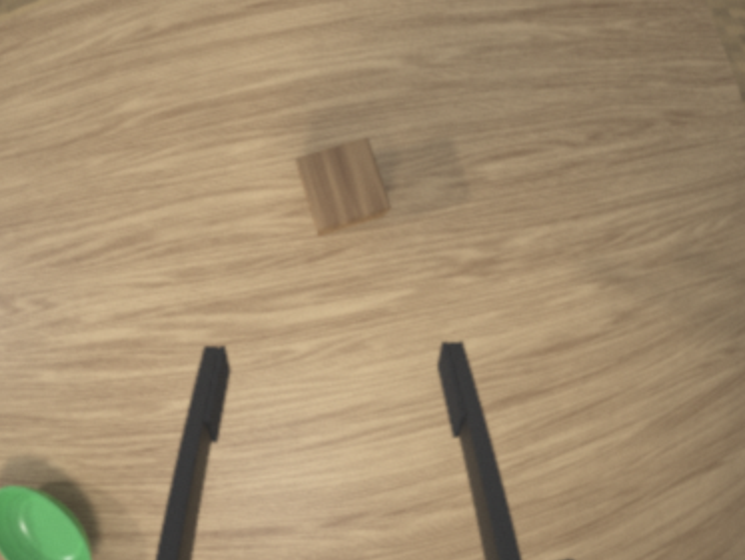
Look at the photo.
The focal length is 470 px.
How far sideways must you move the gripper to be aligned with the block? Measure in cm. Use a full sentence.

Laterally, the block lies away from the gripper tips by 0.6 cm right.

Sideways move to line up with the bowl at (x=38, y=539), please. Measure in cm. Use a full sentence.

Lining my fingers up with the bowl takes a sideways move of 22.1 cm left.

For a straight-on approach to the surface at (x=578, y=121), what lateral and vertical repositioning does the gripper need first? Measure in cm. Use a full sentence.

The planar move that aligns the end effector with the surface at (x=578, y=121) is 17.3 cm right and 1.8 cm up.

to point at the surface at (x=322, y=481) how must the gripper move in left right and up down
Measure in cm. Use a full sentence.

The horizontal and vertical correction to target the surface at (x=322, y=481) is 0.6 cm left and 16.5 cm down.

